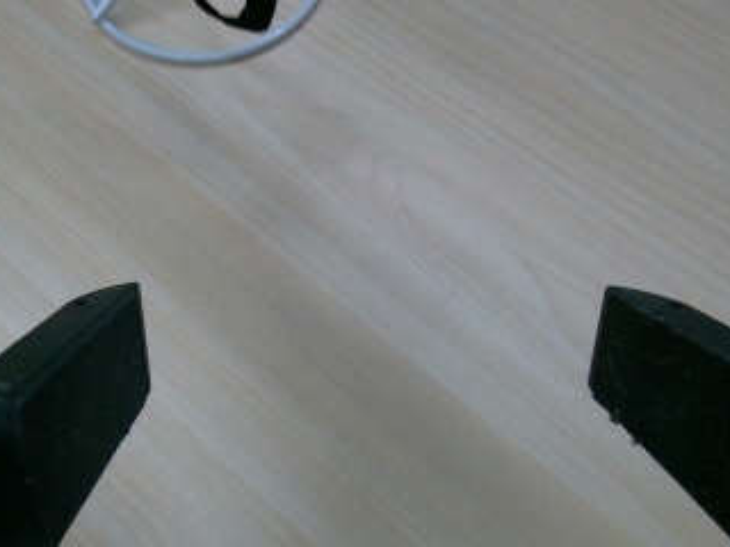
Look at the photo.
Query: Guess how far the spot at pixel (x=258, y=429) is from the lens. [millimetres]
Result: About 200 mm.
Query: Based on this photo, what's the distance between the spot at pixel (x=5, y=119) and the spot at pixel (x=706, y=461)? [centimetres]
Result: About 29.4 cm.
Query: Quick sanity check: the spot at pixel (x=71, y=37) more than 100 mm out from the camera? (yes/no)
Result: Yes.
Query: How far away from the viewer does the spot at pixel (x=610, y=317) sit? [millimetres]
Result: About 94 mm.
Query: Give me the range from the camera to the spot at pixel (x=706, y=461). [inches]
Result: About 2.9 in.
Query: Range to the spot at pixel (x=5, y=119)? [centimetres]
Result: About 23.1 cm.
